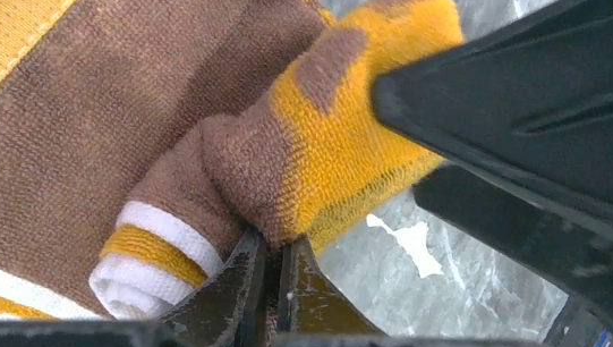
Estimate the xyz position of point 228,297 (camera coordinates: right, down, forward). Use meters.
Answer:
(-0.015, 0.023, 0.090)

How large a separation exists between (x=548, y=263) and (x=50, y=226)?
0.549ft

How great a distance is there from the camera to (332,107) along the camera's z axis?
0.388ft

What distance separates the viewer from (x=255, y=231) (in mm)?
132

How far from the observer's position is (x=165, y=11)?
12.8 cm

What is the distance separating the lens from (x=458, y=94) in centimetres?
11.0

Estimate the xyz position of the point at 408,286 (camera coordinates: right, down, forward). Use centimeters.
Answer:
(4.7, 5.2, 22.6)

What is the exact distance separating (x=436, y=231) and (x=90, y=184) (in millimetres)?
155

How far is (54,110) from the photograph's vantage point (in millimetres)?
122

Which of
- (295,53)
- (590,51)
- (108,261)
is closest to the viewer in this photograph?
(590,51)

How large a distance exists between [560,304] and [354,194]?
22.9 centimetres

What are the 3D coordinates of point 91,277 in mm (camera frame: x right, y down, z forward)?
(-57, 27, 127)

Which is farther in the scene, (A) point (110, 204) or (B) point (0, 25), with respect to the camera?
(A) point (110, 204)

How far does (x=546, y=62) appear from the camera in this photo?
105 millimetres

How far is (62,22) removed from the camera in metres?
0.11

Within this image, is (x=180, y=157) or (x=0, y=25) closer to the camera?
(x=0, y=25)

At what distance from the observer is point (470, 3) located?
213 millimetres

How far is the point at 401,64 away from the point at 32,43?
0.09m

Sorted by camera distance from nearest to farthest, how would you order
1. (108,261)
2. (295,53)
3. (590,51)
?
(590,51) < (108,261) < (295,53)

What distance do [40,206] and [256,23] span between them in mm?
79

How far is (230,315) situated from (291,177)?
46 millimetres

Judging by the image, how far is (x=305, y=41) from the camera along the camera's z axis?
0.16 metres
